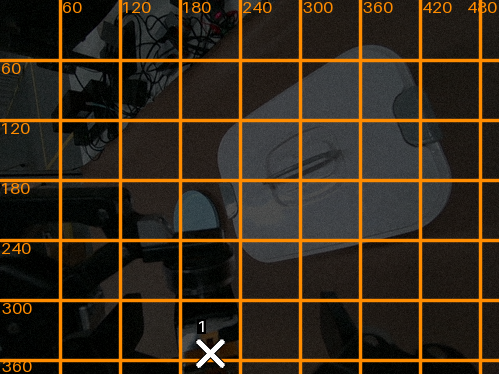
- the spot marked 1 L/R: left
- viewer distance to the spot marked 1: 0.151 m
